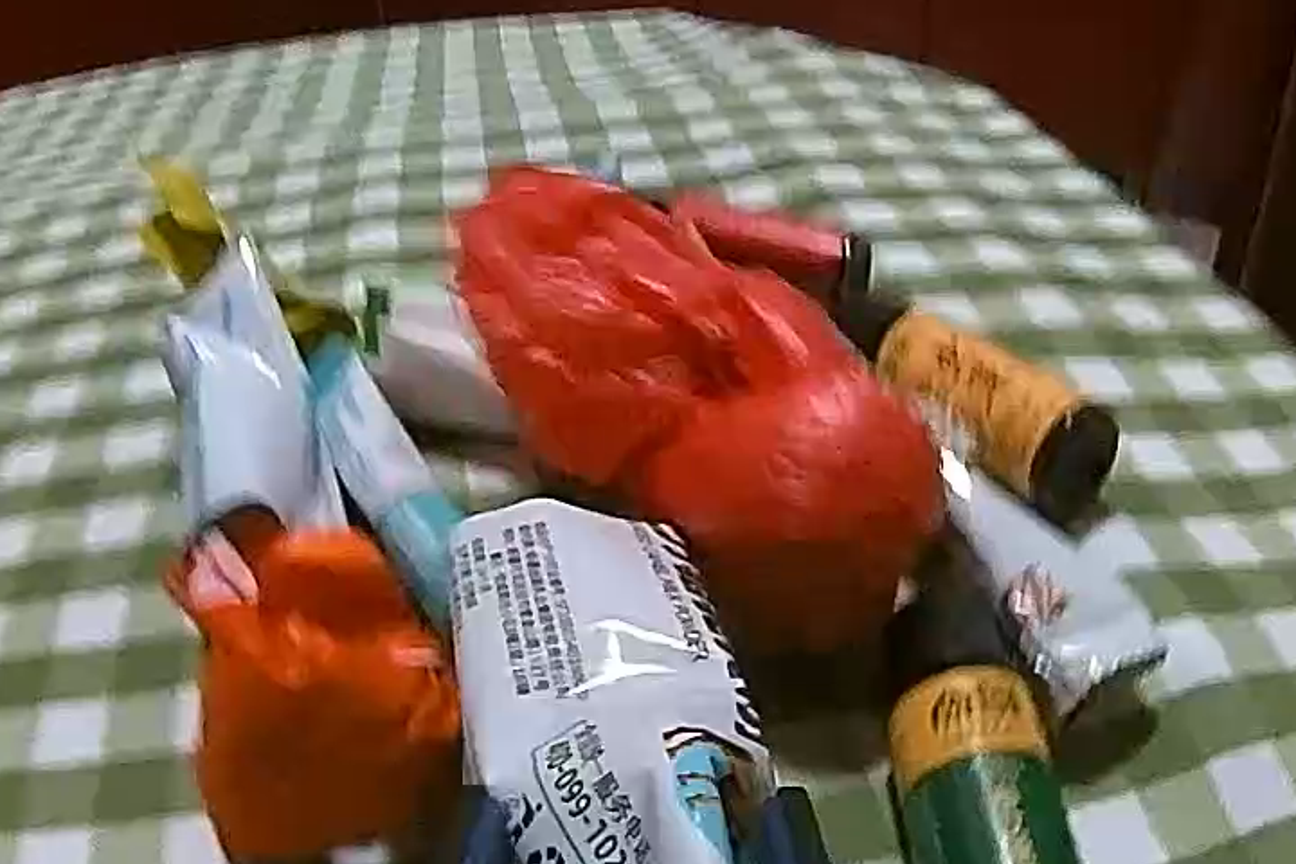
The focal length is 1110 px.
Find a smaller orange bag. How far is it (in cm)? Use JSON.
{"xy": [328, 740], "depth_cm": 14.8}
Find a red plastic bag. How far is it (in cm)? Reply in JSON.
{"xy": [699, 391], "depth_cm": 17.2}
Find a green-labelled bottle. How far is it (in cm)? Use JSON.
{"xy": [978, 798], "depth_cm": 14.8}
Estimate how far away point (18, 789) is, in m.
0.173
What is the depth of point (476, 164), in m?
0.352
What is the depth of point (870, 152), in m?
0.346
